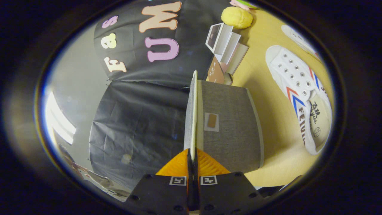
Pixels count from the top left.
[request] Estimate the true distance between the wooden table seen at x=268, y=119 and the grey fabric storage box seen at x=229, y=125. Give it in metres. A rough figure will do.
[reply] Approx. 0.12 m.
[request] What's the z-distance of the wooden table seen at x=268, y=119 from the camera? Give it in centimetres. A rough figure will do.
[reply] Approx. 20 cm.
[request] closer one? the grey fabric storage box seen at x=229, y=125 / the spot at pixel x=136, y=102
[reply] The grey fabric storage box seen at x=229, y=125.
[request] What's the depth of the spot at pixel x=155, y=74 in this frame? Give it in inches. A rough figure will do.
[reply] Approx. 39 in.
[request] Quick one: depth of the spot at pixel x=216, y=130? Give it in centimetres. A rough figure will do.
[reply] Approx. 18 cm.
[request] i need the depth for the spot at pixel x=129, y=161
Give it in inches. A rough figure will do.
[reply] Approx. 28 in.
